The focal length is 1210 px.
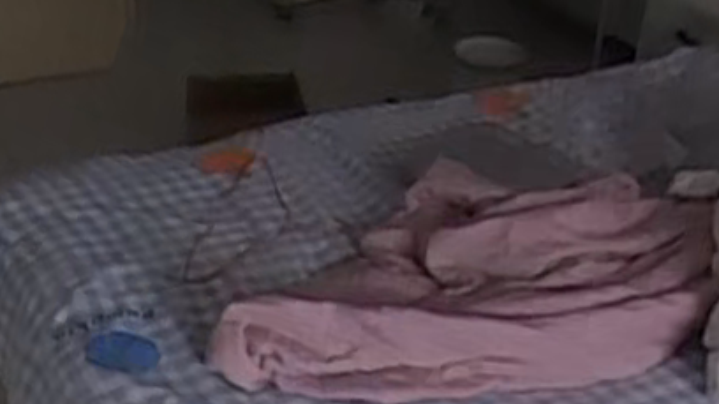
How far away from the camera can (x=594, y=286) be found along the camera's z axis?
1.629m

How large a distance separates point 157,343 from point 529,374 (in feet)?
1.624

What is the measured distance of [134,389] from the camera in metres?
1.499

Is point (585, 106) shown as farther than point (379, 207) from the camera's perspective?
Yes

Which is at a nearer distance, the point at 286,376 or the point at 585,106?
the point at 286,376

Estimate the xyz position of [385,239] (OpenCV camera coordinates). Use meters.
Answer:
(0.037, 0.054, 1.766)

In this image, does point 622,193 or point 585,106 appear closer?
point 622,193

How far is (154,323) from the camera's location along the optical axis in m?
1.651

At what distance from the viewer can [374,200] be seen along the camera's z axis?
1862mm

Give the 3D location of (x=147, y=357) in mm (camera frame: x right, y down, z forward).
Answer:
(-286, 210, 1620)

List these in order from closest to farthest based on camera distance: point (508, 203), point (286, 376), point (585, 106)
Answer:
1. point (286, 376)
2. point (508, 203)
3. point (585, 106)

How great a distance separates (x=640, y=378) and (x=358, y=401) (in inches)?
14.89

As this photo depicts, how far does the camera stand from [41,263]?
5.806 feet

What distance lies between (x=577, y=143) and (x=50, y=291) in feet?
2.940

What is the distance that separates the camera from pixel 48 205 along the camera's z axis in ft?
6.214

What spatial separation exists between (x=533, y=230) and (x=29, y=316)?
705mm

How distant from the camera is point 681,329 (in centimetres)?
164.6

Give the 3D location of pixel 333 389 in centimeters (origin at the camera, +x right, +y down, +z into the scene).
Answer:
(-3.3, 23.7, 154.4)

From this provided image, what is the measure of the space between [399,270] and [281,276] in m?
0.176

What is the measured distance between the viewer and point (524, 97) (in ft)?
6.787

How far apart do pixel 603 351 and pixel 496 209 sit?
24.7cm

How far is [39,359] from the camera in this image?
1.608 meters

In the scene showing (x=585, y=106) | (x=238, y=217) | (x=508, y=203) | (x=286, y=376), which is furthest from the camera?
(x=585, y=106)
